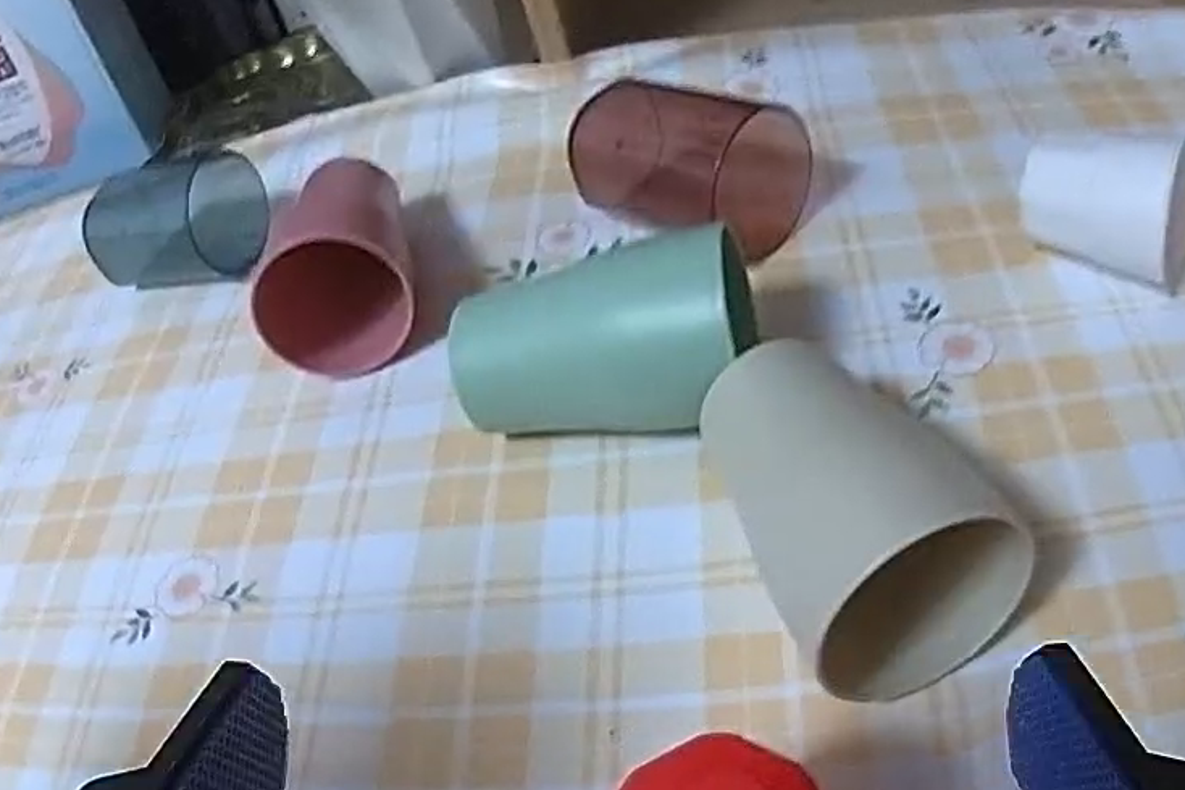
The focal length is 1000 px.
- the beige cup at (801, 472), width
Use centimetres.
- 6.5 centimetres
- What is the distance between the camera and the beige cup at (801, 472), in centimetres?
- 27.6 centimetres
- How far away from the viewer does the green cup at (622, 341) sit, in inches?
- 13.3 inches
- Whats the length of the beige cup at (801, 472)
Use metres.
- 0.118 metres
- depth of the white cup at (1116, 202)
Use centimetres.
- 35.1 centimetres
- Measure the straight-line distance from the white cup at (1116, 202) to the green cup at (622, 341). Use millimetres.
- 201 millimetres
